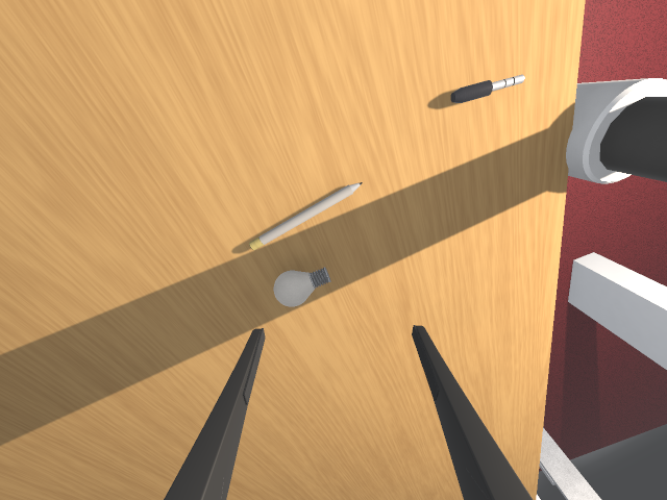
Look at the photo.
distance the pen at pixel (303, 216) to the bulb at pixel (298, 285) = 2.5 in
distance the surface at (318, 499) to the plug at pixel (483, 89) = 28.2 in
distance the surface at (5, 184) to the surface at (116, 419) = 11.6 in
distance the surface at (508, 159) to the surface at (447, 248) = 4.0 in
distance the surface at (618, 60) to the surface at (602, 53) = 3.7 in
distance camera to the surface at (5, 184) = 7.9 in
